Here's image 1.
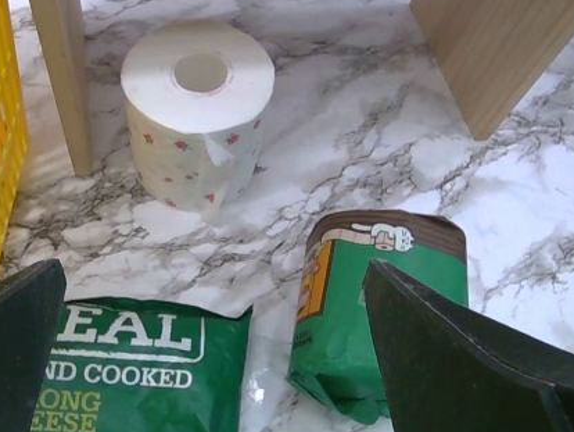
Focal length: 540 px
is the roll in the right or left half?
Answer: Left
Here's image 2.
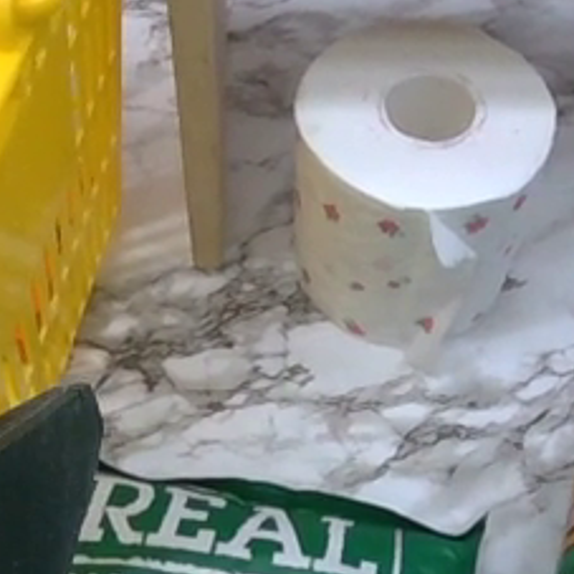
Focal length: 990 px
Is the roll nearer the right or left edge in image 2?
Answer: Right
